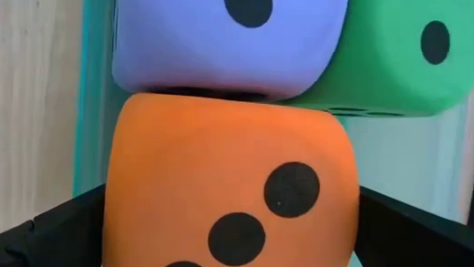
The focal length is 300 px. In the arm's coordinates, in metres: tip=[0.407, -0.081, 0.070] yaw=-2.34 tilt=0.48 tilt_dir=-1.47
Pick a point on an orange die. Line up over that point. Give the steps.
Orange die: at (231, 205)
Where the gripper would land: (226, 195)
Error right in the picture ≈ -0.009 m
Error up in the picture ≈ 0.002 m
Picture right, in the arm's axes = (cos(yaw), sin(yaw)) = (cos(-2.34), sin(-2.34)) = (-0.696, -0.718)
Picture up, in the arm's axes = (-sin(yaw), cos(yaw)) = (0.718, -0.696)
Move = error right × picture right + error up × picture up = -0.009 × (-0.696, -0.718) + 0.002 × (0.718, -0.696) = (0.008, 0.005) m
New position = tip + move = (0.407, -0.081) + (0.008, 0.005) = (0.415, -0.076) m
Distance to move = √(0.008² + 0.005²) = 0.009 m
Lined up before the move (within 0.02 m)? 0.009 < 0.02, so yes
